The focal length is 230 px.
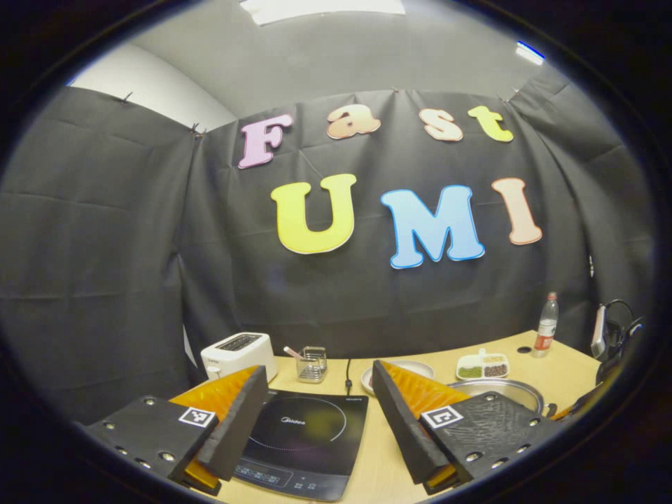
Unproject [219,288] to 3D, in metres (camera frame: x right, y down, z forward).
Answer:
(-0.524, 0.184, 0.900)

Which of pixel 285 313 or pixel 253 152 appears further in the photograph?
pixel 253 152

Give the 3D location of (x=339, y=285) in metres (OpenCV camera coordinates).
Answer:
(0.015, 0.142, 0.835)

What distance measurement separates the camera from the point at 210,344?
0.866m

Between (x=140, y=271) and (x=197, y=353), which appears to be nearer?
(x=140, y=271)

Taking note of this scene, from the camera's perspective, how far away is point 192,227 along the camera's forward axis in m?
0.953

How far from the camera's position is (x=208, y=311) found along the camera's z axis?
2.916 ft

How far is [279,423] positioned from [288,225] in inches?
30.46

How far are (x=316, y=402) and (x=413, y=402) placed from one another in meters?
0.443

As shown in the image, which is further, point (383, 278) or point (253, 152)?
point (253, 152)

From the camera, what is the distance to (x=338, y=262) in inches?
33.19

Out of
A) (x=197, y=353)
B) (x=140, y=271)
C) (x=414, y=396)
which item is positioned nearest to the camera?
(x=414, y=396)

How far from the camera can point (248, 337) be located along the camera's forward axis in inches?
24.93

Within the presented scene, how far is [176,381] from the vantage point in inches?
25.97

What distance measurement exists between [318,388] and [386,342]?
1.121ft

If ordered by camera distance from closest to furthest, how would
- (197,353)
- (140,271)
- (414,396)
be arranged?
1. (414,396)
2. (140,271)
3. (197,353)

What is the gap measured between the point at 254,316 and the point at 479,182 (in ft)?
3.847

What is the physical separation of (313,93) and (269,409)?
300.2 cm

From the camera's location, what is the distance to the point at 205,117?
164.2cm

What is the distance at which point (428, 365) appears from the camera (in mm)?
574

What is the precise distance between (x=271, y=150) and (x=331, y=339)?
1019 millimetres

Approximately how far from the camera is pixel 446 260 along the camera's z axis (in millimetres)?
779

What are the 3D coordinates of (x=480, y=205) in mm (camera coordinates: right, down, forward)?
(607, -222, 778)
